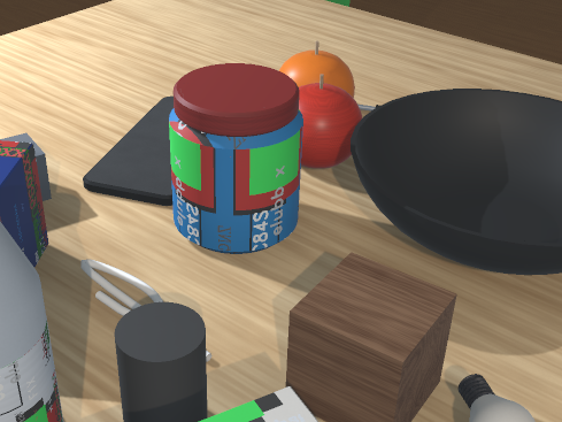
From the viewpoint of this photo, the cylinder seen at (161, 369) is thirty-three centimetres away.
The cube seen at (368, 348) appears at a camera distance of thirty-five centimetres.
In the comparison between the bowl seen at (513, 179) and the spot at (462, 325), the closer to the camera is the spot at (462, 325).
Checking the spot at (4, 381) against the spot at (166, 355), the farther from the camera turns out to be the spot at (166, 355).
The vector from the cube seen at (368, 348) to the cylinder seen at (161, 369) has a length of nine centimetres.
A straight line from the spot at (462, 328) to the bowl seen at (513, 179) would be sixteen centimetres long.
From the look of it, the spot at (554, 394) is forty-one centimetres from the camera.
Between the spot at (462, 328) and the spot at (430, 344), the greater distance from the camera belongs to the spot at (462, 328).
